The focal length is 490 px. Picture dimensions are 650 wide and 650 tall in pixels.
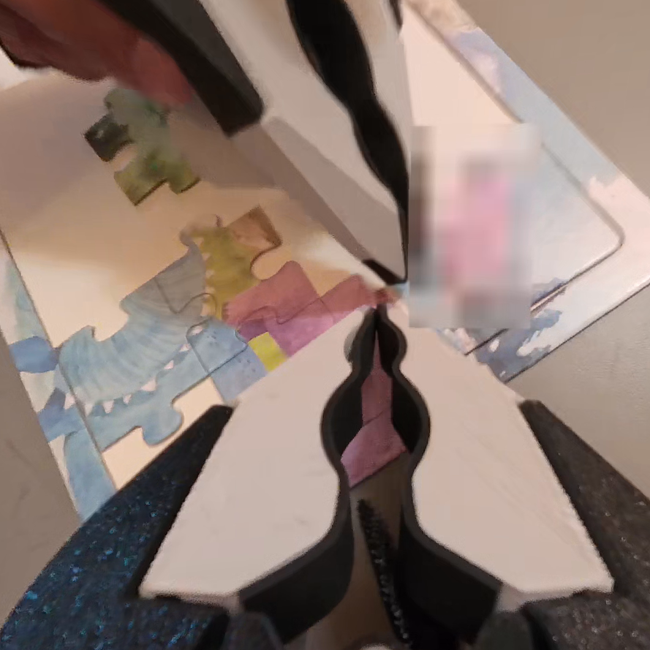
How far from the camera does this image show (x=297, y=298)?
17.8 centimetres

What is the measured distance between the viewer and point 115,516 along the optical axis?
0.08 m

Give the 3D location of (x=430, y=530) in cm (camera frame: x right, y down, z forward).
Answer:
(1.6, 3.0, 6.8)

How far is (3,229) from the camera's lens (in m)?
0.23

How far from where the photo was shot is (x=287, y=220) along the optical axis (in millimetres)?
189

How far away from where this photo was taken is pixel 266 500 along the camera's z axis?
76mm

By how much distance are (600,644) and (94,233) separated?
214mm

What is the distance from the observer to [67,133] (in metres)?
0.23

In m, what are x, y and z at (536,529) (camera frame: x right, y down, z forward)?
(0.031, 0.030, 0.066)

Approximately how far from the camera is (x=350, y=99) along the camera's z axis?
0.14 metres

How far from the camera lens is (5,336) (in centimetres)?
21.0

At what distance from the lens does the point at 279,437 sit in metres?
0.09

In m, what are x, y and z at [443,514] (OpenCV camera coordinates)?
(0.018, 0.028, 0.070)
